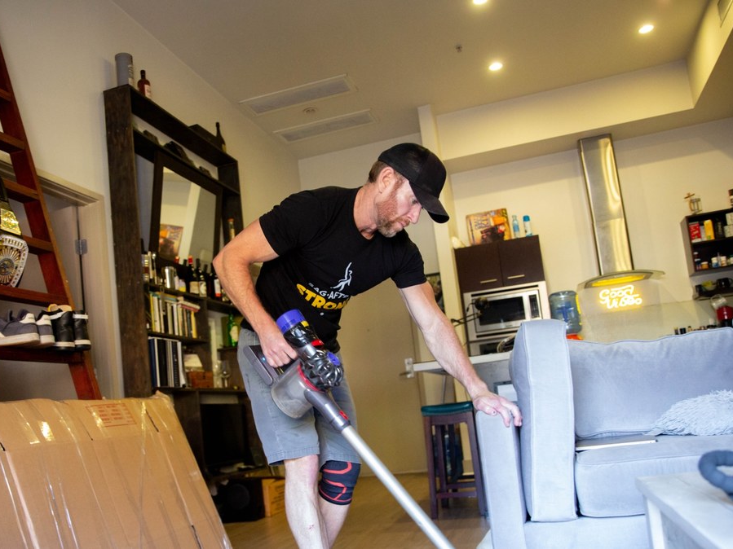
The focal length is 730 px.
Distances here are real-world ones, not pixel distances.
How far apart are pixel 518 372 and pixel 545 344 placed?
120 mm

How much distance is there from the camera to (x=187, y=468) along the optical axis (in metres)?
2.82

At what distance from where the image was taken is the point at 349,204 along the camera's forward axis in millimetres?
2126

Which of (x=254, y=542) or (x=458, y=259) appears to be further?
(x=458, y=259)

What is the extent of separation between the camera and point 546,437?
2.08m

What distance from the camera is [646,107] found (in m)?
6.70

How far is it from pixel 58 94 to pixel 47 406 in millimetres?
2098

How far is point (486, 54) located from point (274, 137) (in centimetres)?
218

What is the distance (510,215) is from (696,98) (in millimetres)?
1929

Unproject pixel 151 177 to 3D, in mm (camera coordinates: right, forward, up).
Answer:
(-1406, 4665, 637)

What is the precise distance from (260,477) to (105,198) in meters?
2.00

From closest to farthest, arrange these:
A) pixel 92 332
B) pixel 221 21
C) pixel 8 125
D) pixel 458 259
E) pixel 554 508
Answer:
pixel 554 508, pixel 8 125, pixel 92 332, pixel 221 21, pixel 458 259

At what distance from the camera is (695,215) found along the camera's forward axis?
669cm

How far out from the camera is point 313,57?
560 centimetres

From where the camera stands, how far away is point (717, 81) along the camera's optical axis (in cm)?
601

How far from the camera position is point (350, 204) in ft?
6.98

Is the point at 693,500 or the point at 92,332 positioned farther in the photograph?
the point at 92,332

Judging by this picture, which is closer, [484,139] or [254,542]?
[254,542]

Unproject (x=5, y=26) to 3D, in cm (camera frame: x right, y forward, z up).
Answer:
(-179, 349, 123)

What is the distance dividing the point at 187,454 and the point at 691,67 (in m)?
5.62

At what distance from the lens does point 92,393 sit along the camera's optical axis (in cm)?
299

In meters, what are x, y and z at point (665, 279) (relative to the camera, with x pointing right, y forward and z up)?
(2.78, 6.98, -0.05)

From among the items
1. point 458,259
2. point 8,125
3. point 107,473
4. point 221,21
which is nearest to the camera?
point 107,473
